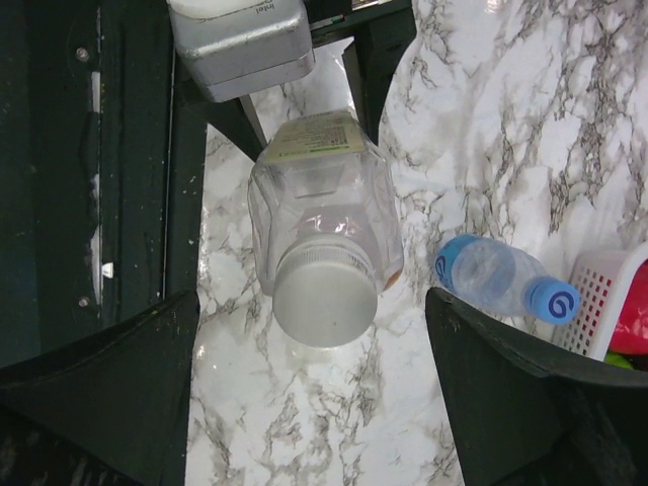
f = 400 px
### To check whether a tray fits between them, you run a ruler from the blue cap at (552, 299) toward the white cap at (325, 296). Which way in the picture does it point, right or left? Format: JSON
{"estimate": "left"}

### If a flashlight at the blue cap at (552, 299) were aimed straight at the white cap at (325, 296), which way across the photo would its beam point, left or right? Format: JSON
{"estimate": "left"}

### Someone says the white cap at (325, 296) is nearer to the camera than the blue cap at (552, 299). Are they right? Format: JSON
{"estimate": "yes"}

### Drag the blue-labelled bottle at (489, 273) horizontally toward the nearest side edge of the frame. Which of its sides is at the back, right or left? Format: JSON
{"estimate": "left"}

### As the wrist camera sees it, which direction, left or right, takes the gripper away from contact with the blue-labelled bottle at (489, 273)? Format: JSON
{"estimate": "left"}

